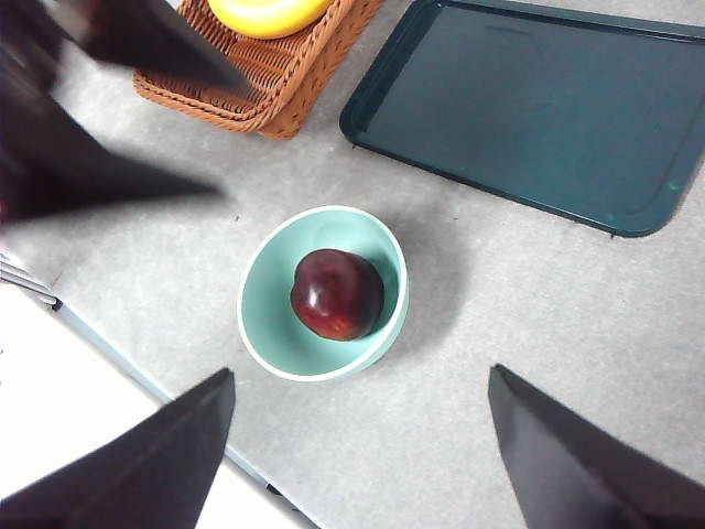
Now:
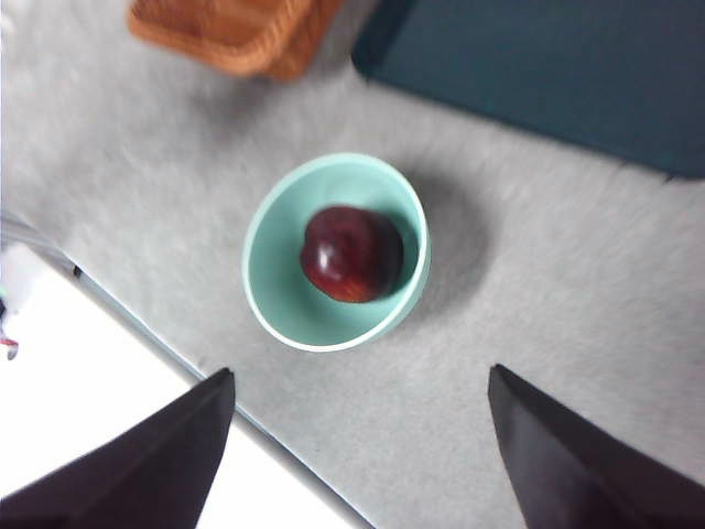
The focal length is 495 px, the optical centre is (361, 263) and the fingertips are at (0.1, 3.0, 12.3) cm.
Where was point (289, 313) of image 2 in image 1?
[277, 347]
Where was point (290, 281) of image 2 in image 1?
[280, 319]
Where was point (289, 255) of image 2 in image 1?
[279, 295]
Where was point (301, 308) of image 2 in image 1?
[289, 343]
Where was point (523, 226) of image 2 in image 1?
[490, 273]
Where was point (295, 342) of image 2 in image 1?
[283, 372]
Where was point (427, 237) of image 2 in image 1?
[407, 279]
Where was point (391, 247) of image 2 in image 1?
[374, 288]
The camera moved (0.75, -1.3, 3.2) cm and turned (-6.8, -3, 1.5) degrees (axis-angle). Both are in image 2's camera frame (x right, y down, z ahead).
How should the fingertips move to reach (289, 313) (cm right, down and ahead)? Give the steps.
In image 1: (277, 347)
Lens distortion: small
With the camera's turn undone = (277, 347) rotated by (6.8, 3, -1.5) degrees = (306, 289)
Parallax in y = 289 - 313 = -24 px
Pixels from centre = 289 - 263 = 26 px
Depth = (focal length · move down - pixels from centre · move ahead) / parallax = (495 · (-1.3) - 26 · 3.2) / (-24) = (-643.5 - 83.2) / (-24) = -726.7 / (-24) = 30.3 cm
Right of the camera = (x - centre x) · depth / focal length = (289 - 361) · 30.3 / 495 = -4.4 cm
Down from the camera = (y - centre y) · depth / focal length = (313 - 263) · 30.3 / 495 = 3.1 cm
Offset = (right, down, depth) - fingertips = (-4.4, 3.1, 30.3) - (0.1, 3.0, 12.3) = (-4.5, 0.1, 18.0) cm
Would closing now pinch that exact spot? no
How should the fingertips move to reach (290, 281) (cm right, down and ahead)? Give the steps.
In image 1: (280, 319)
Lens distortion: small
With the camera's turn undone = (280, 319) rotated by (6.8, 3, -1.5) degrees = (308, 262)
Parallax in y = 262 - 281 = -19 px
Pixels from centre = 262 - 263 = -1 px
Depth = (focal length · move down - pixels from centre · move ahead) / parallax = (495 · (-1.3) - (-1) · 3.2) / (-19) = (-643.5 - (-3.2)) / (-19) = -640.3 / (-19) = 33.7 cm
Right of the camera = (x - centre x) · depth / focal length = (290 - 361) · 33.7 / 495 = -4.8 cm
Down from the camera = (y - centre y) · depth / focal length = (281 - 263) · 33.7 / 495 = 1.2 cm
Offset = (right, down, depth) - fingertips = (-4.8, 1.2, 33.7) - (0.1, 3.0, 12.3) = (-4.9, -1.8, 21.4) cm
Would closing now pinch that exact spot? no
